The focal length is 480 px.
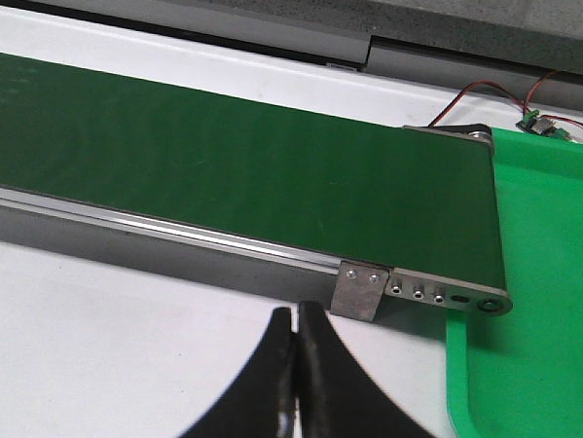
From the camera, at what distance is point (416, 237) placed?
33.5cm

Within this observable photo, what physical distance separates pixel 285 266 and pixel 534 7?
1.368 feet

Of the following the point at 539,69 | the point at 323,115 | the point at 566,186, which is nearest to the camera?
the point at 323,115

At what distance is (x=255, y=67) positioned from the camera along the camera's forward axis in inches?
22.49

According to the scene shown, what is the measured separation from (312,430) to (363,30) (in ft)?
1.703

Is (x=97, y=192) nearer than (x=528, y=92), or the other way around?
(x=97, y=192)

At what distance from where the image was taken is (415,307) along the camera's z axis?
1.244 ft

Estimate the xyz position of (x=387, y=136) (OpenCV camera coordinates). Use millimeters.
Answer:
(81, -69, 403)

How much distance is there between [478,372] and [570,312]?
0.101 meters

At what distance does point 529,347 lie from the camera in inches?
14.14

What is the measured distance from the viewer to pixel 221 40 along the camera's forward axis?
0.588 m

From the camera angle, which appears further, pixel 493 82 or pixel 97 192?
pixel 493 82

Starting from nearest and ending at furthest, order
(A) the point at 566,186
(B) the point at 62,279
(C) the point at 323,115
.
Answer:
(B) the point at 62,279 → (C) the point at 323,115 → (A) the point at 566,186

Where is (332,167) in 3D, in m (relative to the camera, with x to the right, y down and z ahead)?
(0.032, -0.040, 0.374)

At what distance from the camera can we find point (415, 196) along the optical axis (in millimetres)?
360

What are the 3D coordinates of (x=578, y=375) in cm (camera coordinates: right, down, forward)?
(20.6, 11.2, 34.8)

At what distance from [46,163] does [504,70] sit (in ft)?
1.567

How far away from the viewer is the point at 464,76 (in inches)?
21.93

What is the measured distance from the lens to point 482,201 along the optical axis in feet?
1.183

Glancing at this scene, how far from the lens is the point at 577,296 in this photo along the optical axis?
39.2cm

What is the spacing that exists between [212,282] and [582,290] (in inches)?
11.83

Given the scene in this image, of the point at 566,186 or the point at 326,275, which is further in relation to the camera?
the point at 566,186

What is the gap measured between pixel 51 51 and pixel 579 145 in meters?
0.583
